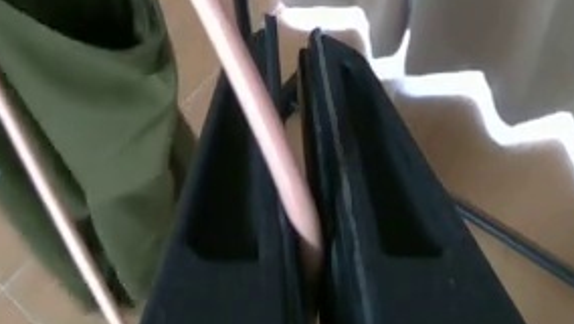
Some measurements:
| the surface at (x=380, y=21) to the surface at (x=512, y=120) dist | 27.1 cm |
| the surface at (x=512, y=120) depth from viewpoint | 106.7 cm |
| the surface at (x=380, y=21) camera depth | 98.9 cm |
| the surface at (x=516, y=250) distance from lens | 108.9 cm |
